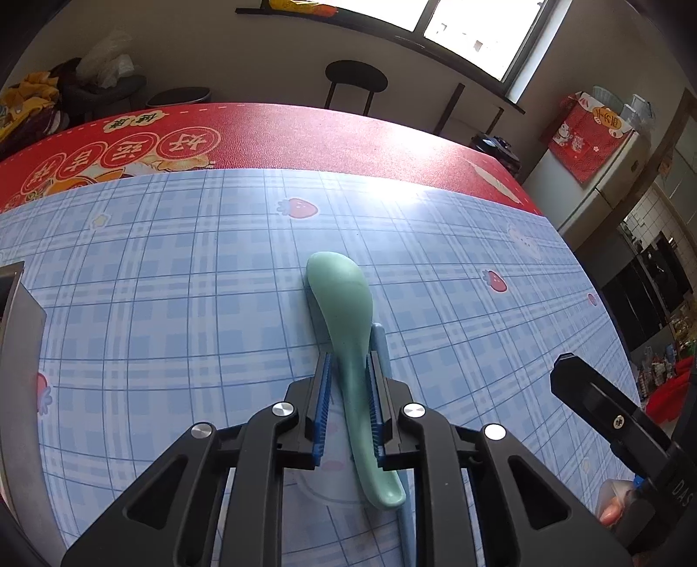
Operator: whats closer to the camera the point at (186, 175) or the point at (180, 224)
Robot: The point at (180, 224)
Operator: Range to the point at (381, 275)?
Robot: Approx. 7.0 inches
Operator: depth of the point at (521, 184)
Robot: Approx. 58.3 inches
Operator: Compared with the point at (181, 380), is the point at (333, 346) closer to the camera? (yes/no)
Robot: No
